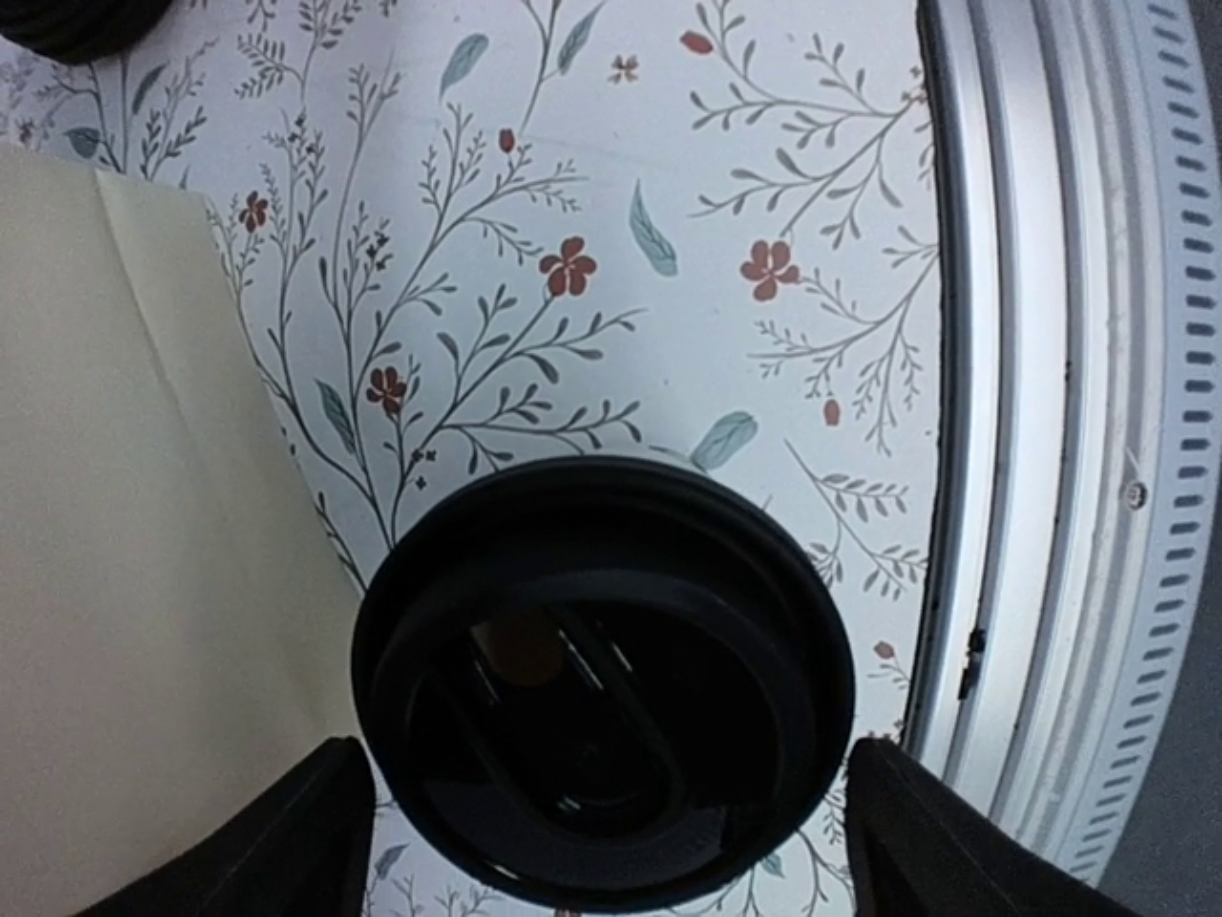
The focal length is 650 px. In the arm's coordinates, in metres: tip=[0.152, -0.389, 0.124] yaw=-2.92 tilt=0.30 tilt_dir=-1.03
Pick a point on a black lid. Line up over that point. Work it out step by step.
Black lid: at (604, 663)
Going straight down, the gripper lands at: (608, 777)
Gap right in the image: about 0.000 m
Gap up in the image: about 0.023 m
Image right, in the arm's axes = (cos(yaw), sin(yaw)) = (cos(-2.92), sin(-2.92)) = (-0.976, -0.220)
Image up, in the arm's axes = (-sin(yaw), cos(yaw)) = (0.220, -0.976)
Move = gap right * image right + gap up * image up = 0.000 * (-0.976, -0.220) + 0.023 * (0.220, -0.976) = (0.005, -0.022) m
Target = tip + move = (0.152, -0.389) + (0.005, -0.022) = (0.157, -0.411) m
Distance to move = sqrt(0.005^2 + (-0.022)^2) = 0.023 m
Lined up before the move (within 0.02 m)? 0.023 >= 0.02, so no
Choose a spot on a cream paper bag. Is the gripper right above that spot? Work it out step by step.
Cream paper bag: at (180, 600)
Going straight down, the gripper lands at: (608, 777)
Gap right in the image: about -0.115 m
Gap up in the image: about 0.005 m
Image right, in the arm's axes = (cos(yaw), sin(yaw)) = (cos(-2.92), sin(-2.92)) = (-0.976, -0.220)
Image up, in the arm's axes = (-sin(yaw), cos(yaw)) = (0.220, -0.976)
Move = gap right * image right + gap up * image up = -0.115 * (-0.976, -0.220) + 0.005 * (0.220, -0.976) = (0.113, 0.020) m
Target = tip + move = (0.152, -0.389) + (0.113, 0.020) = (0.265, -0.369) m
Distance to move = sqrt(0.113^2 + 0.020^2) = 0.115 m
Lined up (within 0.02 m)? 0.115 >= 0.02, so no
